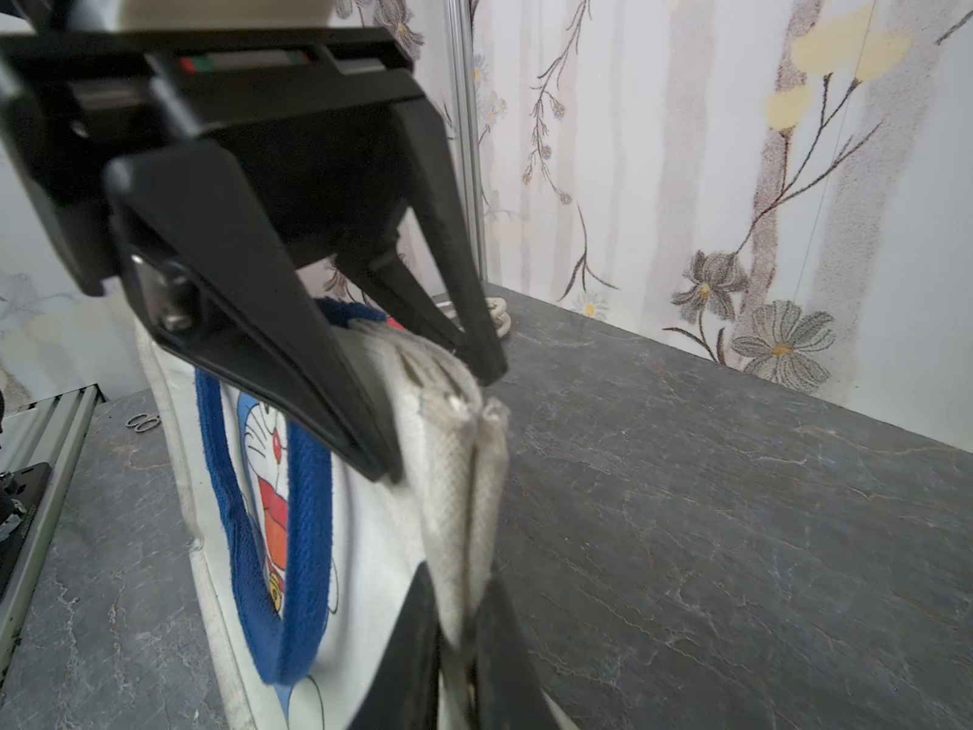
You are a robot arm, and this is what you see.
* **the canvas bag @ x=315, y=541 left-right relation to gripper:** left
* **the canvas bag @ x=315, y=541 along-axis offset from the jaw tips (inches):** 1.1
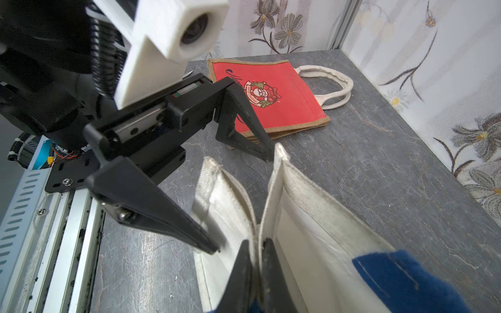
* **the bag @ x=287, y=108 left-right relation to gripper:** right
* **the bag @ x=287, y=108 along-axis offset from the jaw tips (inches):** 14.8
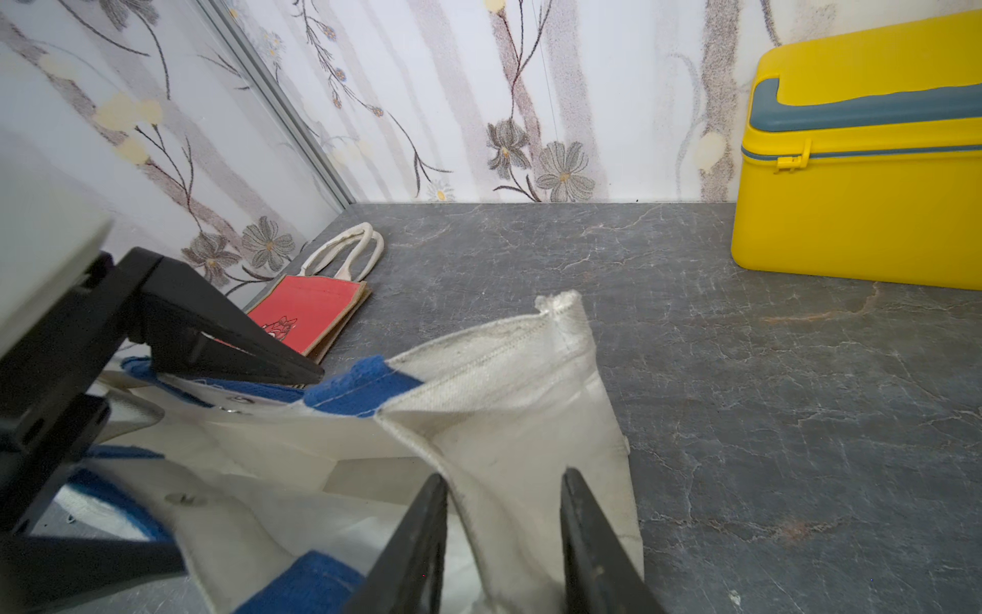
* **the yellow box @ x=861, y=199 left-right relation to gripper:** right
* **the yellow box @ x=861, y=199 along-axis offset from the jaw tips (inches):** 8.7
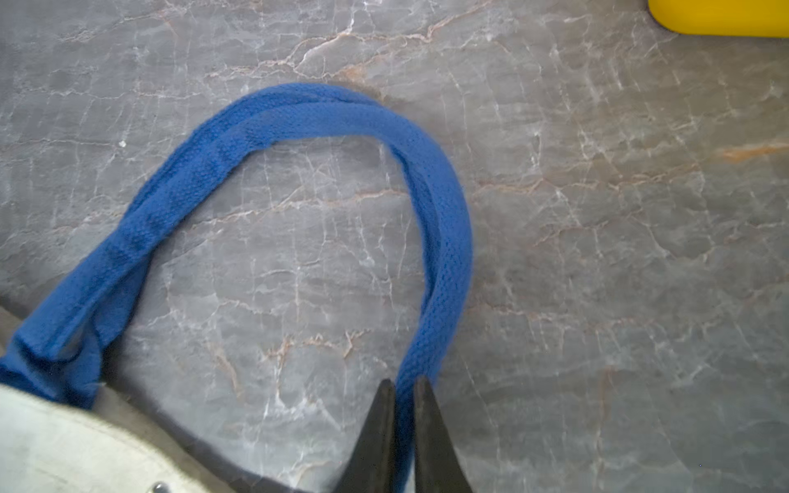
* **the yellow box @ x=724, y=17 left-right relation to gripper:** right
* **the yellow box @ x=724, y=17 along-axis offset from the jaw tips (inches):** 4.0
